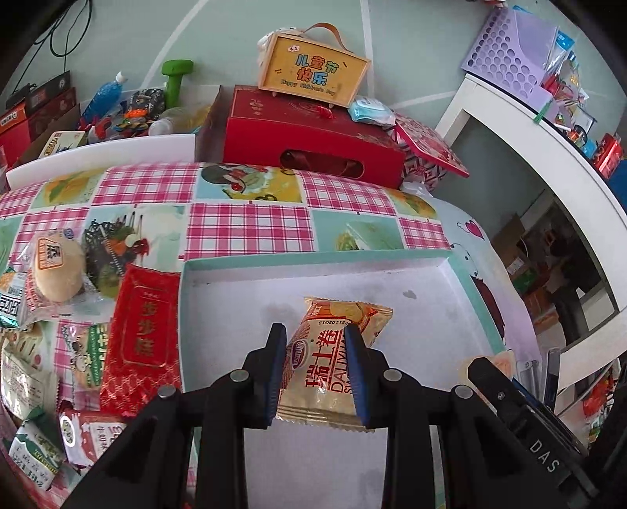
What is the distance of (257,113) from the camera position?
31.6cm

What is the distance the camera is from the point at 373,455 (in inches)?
5.40

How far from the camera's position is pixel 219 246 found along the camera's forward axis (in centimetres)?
20.5

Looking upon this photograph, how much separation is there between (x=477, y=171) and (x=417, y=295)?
0.90 metres

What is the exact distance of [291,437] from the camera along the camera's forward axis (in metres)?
0.14

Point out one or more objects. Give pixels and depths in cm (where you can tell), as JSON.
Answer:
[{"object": "round bun", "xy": [59, 270]}, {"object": "red packet", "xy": [143, 337], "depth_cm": 12.3}, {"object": "orange-and-cream Swiss roll packet", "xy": [327, 364], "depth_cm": 11.3}, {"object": "yellow case", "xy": [314, 73], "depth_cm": 36.1}, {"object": "red gift box", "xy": [310, 137], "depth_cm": 34.1}, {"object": "shallow teal-rimmed box", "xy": [314, 260], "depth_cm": 19.9}]

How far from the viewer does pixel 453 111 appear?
471 millimetres

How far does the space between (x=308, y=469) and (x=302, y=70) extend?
576 millimetres

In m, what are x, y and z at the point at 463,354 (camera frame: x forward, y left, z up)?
(0.212, -0.163, -0.093)

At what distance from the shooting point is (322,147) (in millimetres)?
356

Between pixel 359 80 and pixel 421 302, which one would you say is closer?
pixel 421 302

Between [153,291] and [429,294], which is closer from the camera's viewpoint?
[153,291]

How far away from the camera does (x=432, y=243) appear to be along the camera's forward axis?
309mm

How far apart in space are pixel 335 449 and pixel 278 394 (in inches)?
3.92

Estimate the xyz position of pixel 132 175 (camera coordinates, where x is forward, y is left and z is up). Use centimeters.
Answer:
(20.4, 20.7, 10.8)

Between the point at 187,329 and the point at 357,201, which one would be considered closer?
the point at 187,329

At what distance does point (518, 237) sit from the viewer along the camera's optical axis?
3.460 ft

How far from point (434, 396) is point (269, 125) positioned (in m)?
0.37
